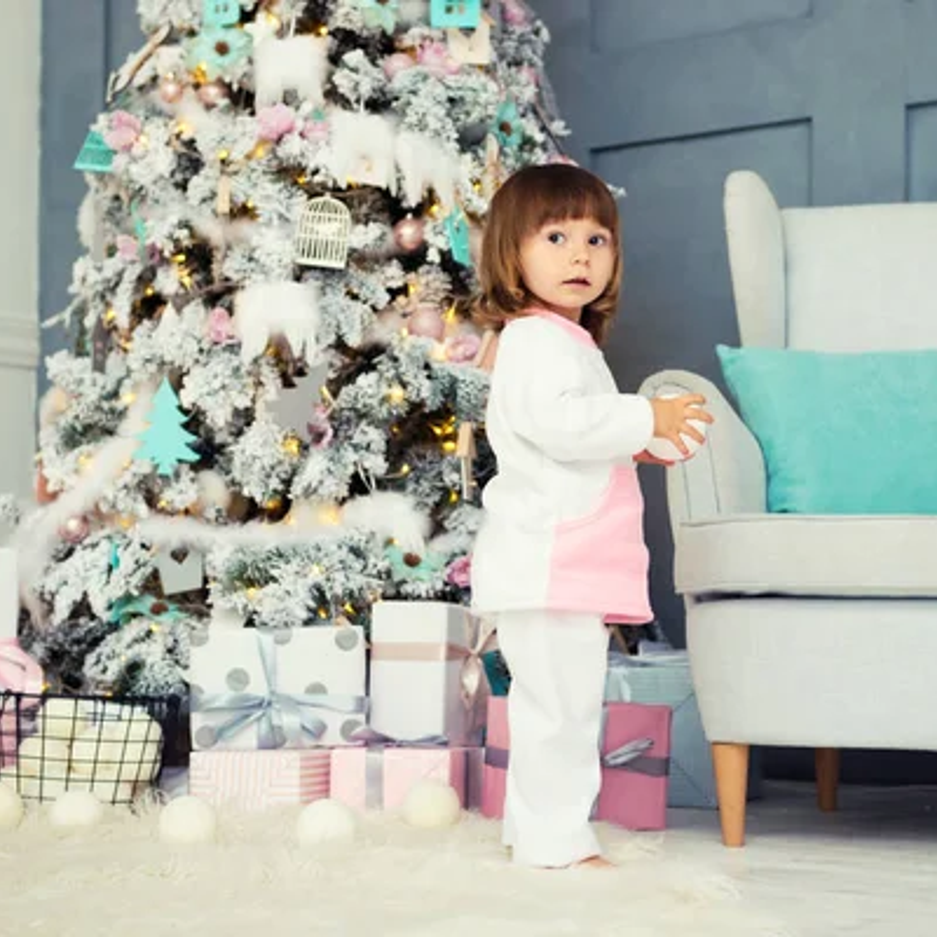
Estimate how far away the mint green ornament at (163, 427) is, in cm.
269.9
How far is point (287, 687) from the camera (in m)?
2.352
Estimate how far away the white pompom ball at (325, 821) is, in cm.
192.9
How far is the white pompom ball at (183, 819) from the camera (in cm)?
193.6
